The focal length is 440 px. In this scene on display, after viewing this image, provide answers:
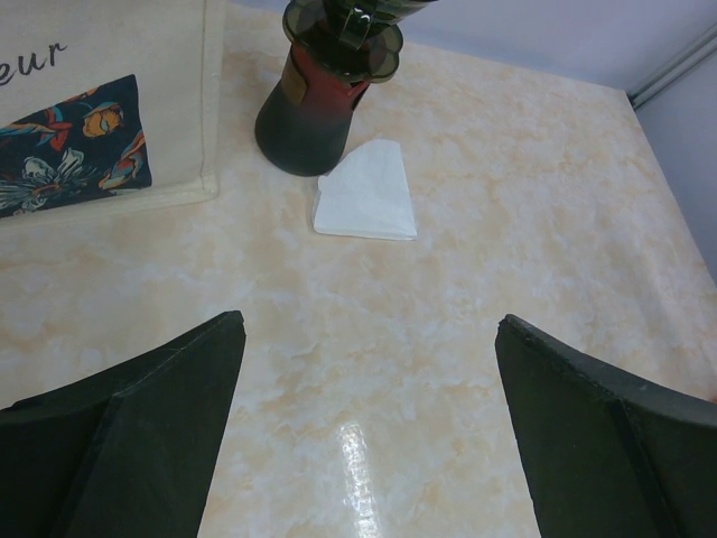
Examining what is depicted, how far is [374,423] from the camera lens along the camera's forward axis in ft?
1.208

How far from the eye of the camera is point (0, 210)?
278 millimetres

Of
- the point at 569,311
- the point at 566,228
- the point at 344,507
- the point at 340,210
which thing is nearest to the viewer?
the point at 344,507

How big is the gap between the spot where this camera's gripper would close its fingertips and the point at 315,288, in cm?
24.7

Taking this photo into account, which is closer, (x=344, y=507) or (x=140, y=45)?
(x=140, y=45)

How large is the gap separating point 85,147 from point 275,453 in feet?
0.795

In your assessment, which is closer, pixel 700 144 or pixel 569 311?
pixel 569 311

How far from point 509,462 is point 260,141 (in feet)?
1.253

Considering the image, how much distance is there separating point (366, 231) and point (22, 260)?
0.278 meters

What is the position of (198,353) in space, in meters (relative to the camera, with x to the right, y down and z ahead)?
(-0.042, 0.022, 0.112)

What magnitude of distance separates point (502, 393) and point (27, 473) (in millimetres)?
424

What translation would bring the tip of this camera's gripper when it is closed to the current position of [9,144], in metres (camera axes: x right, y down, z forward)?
(-0.176, -0.081, 0.064)

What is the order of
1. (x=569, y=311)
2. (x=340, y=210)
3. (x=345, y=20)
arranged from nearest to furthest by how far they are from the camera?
(x=345, y=20) < (x=340, y=210) < (x=569, y=311)

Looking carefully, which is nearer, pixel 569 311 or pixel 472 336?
pixel 472 336

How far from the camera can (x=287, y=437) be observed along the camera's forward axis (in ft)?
1.105

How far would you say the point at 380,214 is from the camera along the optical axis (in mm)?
446

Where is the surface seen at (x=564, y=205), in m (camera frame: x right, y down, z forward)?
(0.264, -0.085, 0.576)

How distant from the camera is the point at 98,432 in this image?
7.2 cm

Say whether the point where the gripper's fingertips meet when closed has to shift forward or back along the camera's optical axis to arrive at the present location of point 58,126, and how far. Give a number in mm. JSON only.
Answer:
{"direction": "forward", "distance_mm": 72}

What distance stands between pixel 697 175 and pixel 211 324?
863mm

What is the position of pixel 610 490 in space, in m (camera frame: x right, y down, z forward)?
(0.044, 0.040, 0.078)

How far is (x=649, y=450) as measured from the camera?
6.7 centimetres

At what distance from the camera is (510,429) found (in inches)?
16.42

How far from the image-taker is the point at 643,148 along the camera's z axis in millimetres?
717

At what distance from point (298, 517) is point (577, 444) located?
11.30 inches

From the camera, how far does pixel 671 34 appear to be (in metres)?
0.686

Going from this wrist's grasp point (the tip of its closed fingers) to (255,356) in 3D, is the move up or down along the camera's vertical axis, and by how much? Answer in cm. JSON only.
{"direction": "down", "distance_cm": 5.1}
